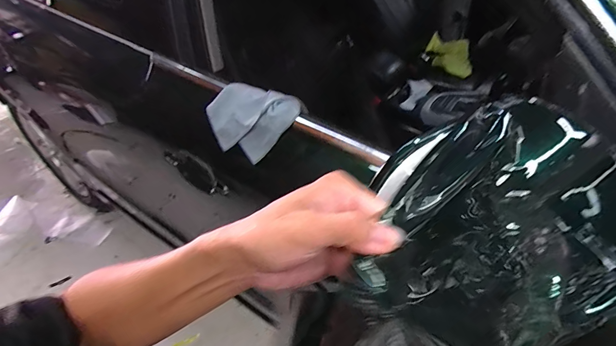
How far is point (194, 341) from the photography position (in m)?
1.39

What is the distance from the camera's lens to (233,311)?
1.43 m

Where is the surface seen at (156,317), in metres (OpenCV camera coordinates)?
(-0.126, 0.120, 0.294)

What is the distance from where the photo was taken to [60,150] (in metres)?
1.77

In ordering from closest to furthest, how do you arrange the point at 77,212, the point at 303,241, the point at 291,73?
the point at 303,241
the point at 291,73
the point at 77,212

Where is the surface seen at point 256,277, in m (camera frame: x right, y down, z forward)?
(-0.036, 0.073, 0.245)

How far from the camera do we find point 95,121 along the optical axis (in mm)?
1747

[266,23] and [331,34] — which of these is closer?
[266,23]

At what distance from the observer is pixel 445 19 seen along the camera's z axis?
1968mm

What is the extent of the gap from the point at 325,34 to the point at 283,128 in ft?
4.37

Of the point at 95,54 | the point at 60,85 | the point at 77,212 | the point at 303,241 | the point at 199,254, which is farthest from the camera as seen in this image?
the point at 77,212

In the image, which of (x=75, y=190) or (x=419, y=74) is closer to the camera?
(x=419, y=74)

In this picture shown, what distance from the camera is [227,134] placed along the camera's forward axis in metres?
0.69

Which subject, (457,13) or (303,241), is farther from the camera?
(457,13)

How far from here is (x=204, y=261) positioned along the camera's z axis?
9.97 inches

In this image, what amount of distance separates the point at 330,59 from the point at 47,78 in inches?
47.27

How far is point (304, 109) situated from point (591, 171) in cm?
44.5

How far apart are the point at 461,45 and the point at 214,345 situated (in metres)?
1.73

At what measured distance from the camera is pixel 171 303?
28.1 centimetres

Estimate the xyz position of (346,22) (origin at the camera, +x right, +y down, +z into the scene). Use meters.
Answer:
(0.200, -0.775, 1.818)

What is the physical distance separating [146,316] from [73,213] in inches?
77.63

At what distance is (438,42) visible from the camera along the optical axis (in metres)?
1.88
